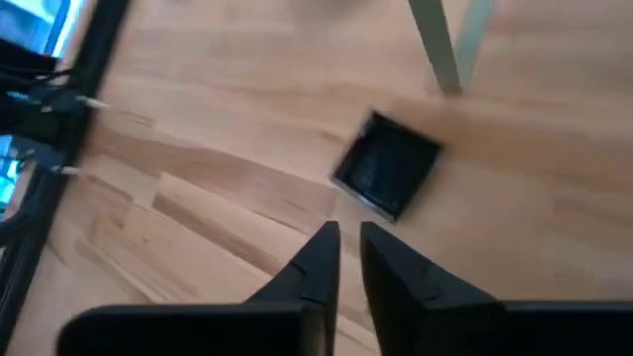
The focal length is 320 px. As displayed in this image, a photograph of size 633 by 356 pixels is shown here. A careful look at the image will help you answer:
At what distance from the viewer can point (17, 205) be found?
1.801ft

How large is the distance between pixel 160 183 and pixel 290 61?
0.681 ft

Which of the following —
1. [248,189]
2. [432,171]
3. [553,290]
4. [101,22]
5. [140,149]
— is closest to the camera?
[553,290]

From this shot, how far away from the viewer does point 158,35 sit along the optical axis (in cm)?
43.7

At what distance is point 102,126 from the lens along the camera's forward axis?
46.8 cm

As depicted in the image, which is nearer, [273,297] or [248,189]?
[273,297]

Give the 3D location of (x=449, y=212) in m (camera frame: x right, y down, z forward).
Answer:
(0.085, 0.022, 0.214)

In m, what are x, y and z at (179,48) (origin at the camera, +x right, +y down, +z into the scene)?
(-0.182, -0.166, 0.407)

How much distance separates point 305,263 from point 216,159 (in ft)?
0.94

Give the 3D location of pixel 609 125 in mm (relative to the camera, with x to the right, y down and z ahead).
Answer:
(163, -30, 180)

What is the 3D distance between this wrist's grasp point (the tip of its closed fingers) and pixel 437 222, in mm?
127

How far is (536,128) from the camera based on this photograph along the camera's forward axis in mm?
198

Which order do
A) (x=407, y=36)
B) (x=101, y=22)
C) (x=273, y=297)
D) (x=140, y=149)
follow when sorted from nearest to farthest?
(x=273, y=297) → (x=407, y=36) → (x=140, y=149) → (x=101, y=22)

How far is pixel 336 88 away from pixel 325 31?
6.1 centimetres

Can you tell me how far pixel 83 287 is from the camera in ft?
1.36

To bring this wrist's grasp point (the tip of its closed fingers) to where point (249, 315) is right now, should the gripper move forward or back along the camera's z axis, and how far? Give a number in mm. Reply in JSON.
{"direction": "back", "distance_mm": 74}

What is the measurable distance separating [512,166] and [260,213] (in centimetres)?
20.2

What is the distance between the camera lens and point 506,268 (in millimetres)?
192

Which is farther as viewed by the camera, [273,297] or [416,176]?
[416,176]

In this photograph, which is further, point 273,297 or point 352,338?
point 352,338

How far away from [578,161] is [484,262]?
3.13 inches

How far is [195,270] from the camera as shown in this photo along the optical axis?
0.32 m

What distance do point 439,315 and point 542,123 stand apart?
196 millimetres

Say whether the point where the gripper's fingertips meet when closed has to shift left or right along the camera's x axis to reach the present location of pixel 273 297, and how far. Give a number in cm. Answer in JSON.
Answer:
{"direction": "left", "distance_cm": 2.0}

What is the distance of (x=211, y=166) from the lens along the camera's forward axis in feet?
1.10

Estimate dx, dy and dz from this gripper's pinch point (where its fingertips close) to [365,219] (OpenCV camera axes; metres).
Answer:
(0.022, 0.012, 0.133)

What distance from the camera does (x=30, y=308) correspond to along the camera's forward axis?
1.550 ft
